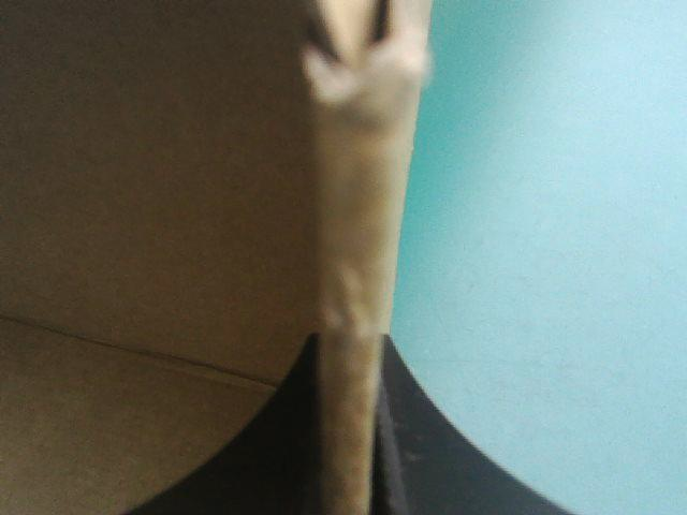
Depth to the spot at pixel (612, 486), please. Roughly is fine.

0.20 m

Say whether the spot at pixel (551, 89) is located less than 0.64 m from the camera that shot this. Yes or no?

Yes

